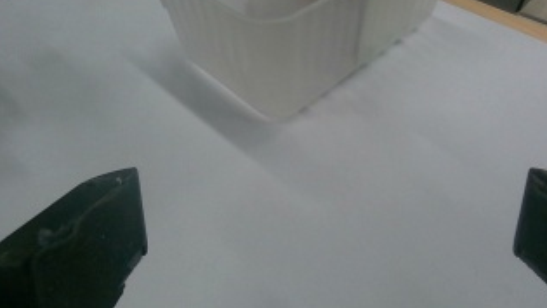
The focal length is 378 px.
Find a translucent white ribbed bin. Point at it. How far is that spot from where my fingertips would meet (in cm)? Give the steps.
Where the fingertips would meet: at (326, 186), depth ≈ 11.2 cm
Translucent white ribbed bin: at (303, 32), depth ≈ 22.5 cm
Ahead = object depth − fingertip depth = 22.5 − 11.2 = 11.3 cm
Right of the fingertips ≈ -0.4 cm
Down from the fingertips ≈ -8.4 cm
Straight-line distance = √(ahead² + right² + down²) = √(11.3² + (-0.4)² + (-8.4)²) = 14.1 cm
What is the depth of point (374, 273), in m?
0.213
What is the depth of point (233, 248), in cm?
22.4
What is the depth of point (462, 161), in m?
0.260
